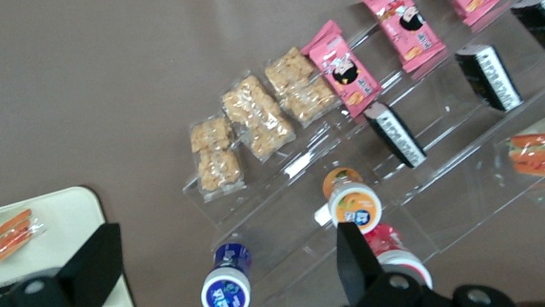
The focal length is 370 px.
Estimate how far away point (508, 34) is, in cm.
52.2
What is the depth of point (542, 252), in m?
0.553
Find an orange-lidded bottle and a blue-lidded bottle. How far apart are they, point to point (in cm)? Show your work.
Orange-lidded bottle: pixel (353, 201), depth: about 39.5 cm
Blue-lidded bottle: pixel (227, 291), depth: about 41.5 cm
Difference in the image plane: about 17.5 cm
Depth difference = 41.5 - 39.5 = 2.0 cm
Total distance = sqrt(difference in the image plane^2 + depth difference^2) = sqrt(17.5^2 + 2.0^2) = 17.6 cm
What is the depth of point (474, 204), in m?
0.548
